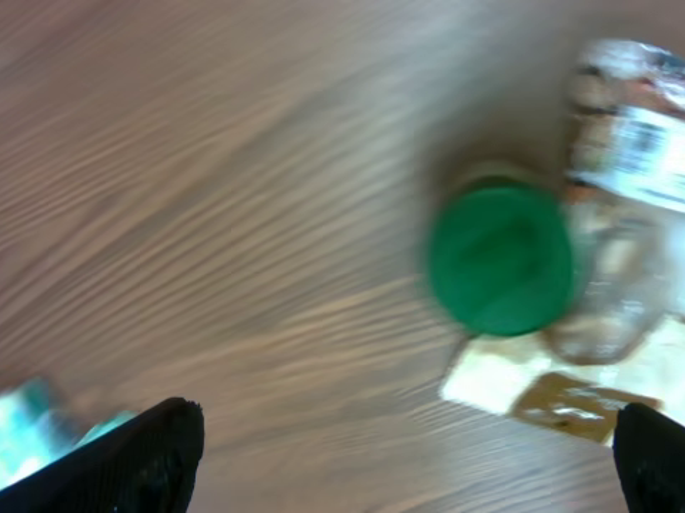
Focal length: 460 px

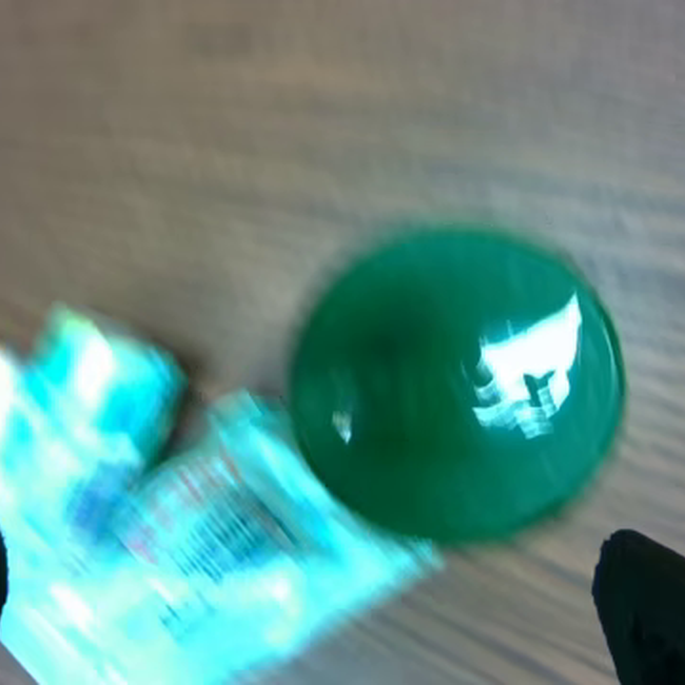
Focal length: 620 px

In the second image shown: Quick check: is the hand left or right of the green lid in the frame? left
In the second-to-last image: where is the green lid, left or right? right
